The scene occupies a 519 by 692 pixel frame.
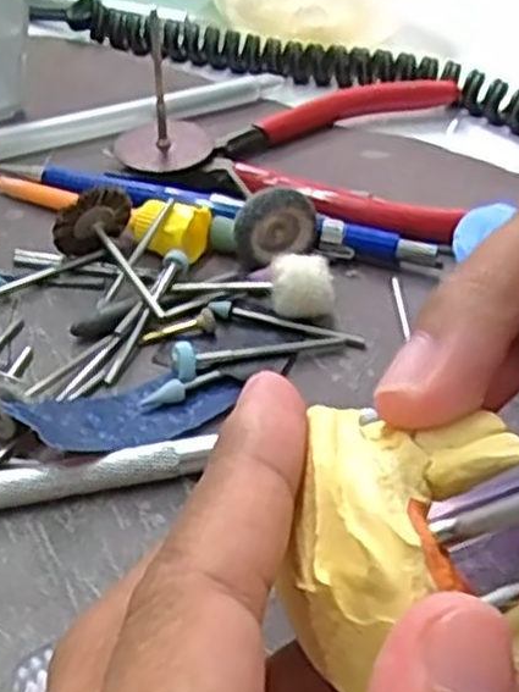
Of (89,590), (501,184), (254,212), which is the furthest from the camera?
(501,184)

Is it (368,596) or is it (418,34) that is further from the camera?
(418,34)

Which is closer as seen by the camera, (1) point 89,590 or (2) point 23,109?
(1) point 89,590

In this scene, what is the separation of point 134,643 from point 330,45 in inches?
11.67

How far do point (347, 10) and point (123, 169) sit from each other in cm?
14.5

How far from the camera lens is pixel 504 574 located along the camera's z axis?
0.640ft

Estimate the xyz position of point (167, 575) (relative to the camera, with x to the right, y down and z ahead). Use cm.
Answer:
(-1.1, 2.7, 10.5)

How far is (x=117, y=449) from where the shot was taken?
197mm

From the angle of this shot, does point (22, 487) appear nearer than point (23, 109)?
Yes

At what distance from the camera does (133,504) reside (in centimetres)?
19.6

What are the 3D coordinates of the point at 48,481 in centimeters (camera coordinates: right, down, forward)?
(-4.6, 2.9, 18.9)

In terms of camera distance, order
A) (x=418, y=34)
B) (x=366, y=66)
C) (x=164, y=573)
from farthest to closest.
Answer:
(x=418, y=34), (x=366, y=66), (x=164, y=573)

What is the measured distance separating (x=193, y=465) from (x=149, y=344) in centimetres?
4.5

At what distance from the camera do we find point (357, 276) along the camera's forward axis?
0.265 metres

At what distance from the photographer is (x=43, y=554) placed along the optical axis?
183 millimetres

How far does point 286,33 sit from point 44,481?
23.0 centimetres

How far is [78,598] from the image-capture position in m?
0.178

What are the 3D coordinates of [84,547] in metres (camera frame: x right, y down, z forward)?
(-0.037, 0.043, 0.186)

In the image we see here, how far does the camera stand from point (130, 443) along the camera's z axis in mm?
201

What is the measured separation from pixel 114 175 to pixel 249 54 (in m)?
0.107

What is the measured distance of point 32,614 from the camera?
17.4 centimetres

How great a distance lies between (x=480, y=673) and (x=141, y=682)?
0.129 ft

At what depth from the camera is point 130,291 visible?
238 millimetres
